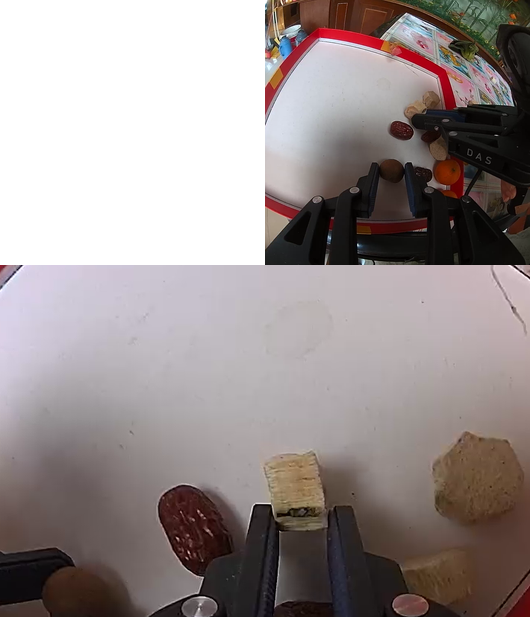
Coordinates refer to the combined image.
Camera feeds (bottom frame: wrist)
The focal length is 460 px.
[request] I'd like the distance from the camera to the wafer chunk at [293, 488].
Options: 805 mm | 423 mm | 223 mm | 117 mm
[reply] 117 mm
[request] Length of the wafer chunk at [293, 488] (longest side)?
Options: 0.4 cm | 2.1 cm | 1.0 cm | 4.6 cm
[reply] 2.1 cm
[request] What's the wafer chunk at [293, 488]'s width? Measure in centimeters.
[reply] 1.4 cm
